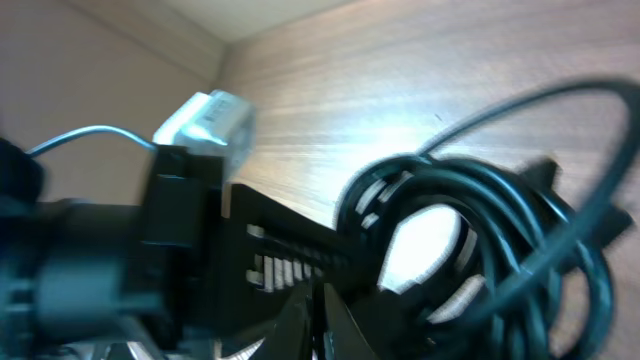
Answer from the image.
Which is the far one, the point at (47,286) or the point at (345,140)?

the point at (345,140)

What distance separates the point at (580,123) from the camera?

27.4cm

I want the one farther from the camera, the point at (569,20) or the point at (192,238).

the point at (569,20)

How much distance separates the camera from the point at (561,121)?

28.4cm

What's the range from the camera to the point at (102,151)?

71.2cm

